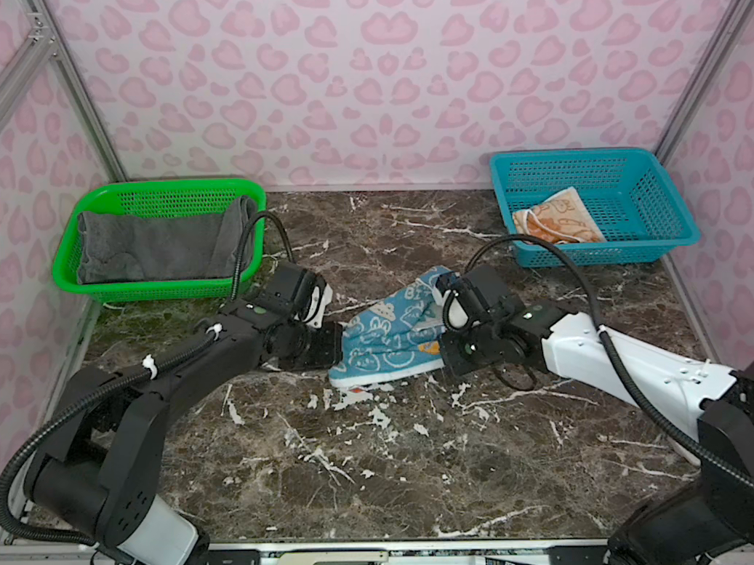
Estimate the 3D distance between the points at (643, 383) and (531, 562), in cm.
41.1
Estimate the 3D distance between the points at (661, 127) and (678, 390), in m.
0.838
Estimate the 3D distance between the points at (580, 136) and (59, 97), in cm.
104.7
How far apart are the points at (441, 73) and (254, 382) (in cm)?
67.1
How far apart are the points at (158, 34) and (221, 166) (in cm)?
32.3
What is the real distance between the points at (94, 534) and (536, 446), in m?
0.663
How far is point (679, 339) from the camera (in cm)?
98.8
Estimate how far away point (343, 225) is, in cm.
116.5
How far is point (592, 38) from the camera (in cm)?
99.5
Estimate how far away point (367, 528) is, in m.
0.795
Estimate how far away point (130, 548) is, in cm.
53.7
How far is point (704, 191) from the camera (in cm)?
107.5
